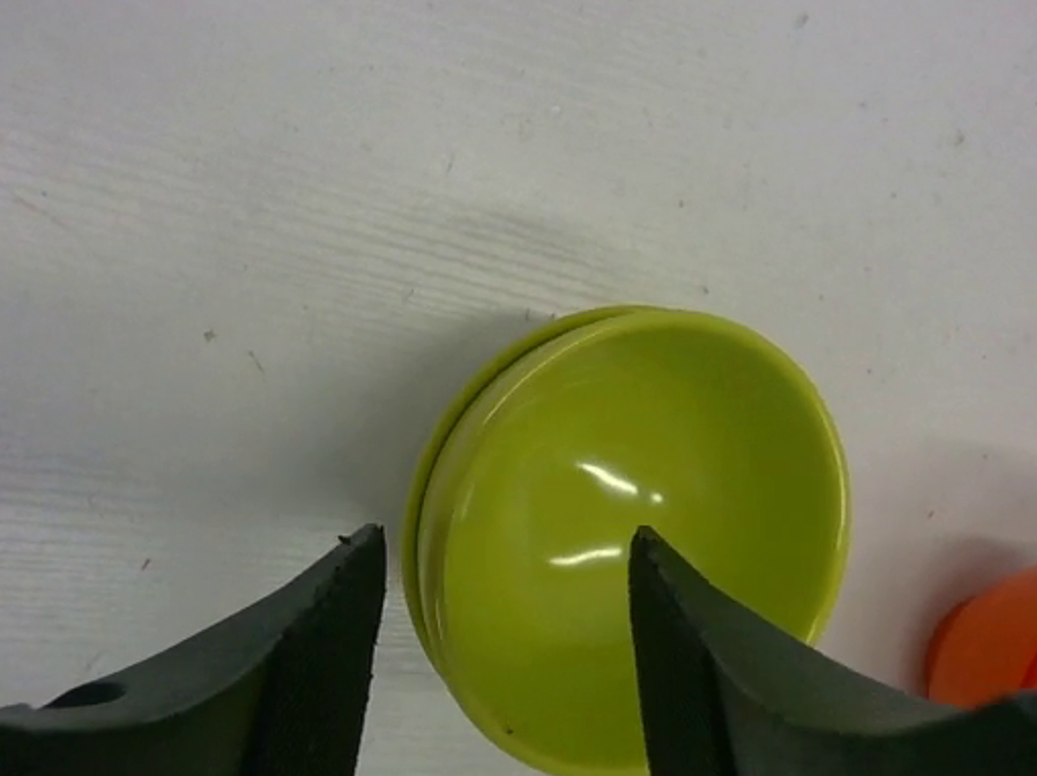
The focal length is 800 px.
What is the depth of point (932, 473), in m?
0.294
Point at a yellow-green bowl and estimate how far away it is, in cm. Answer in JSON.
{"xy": [626, 418], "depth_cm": 21.0}
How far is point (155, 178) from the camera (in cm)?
19.4
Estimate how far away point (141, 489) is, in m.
0.204
